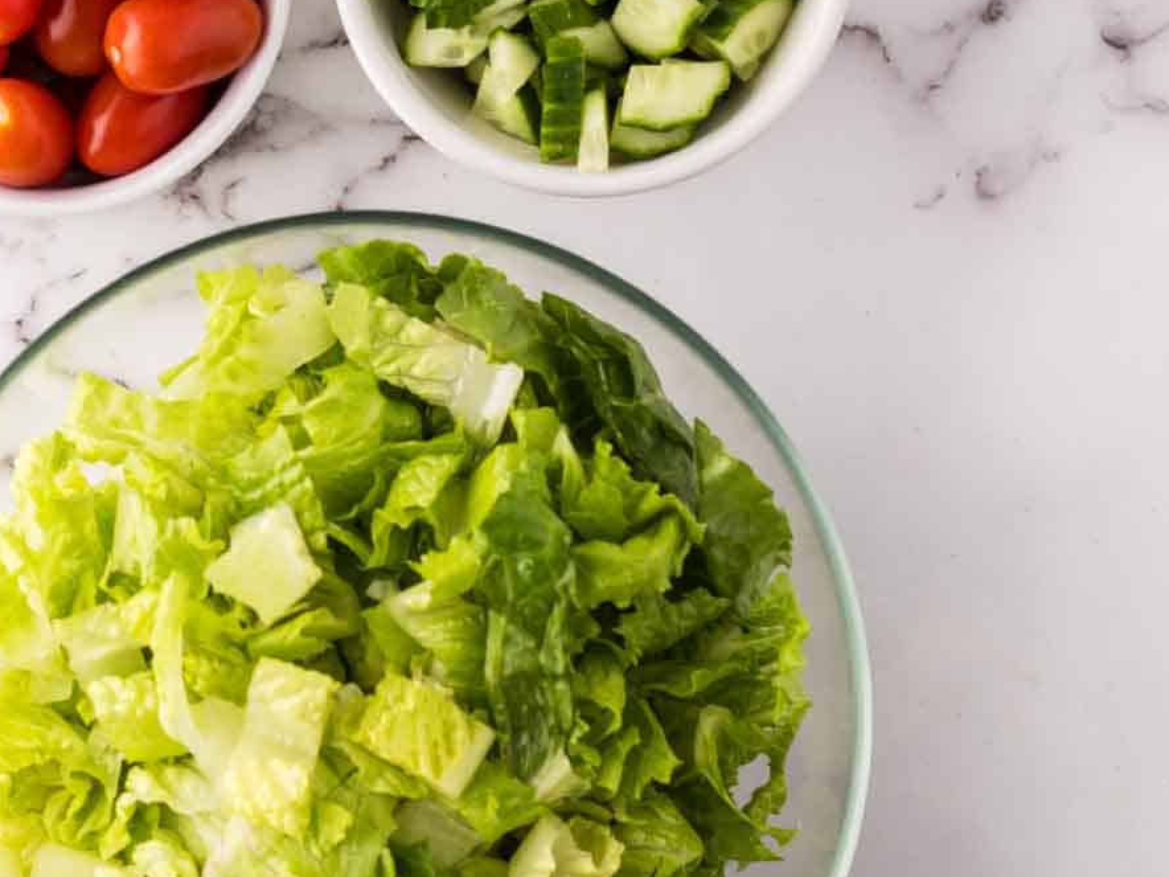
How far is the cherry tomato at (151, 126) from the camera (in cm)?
62.3
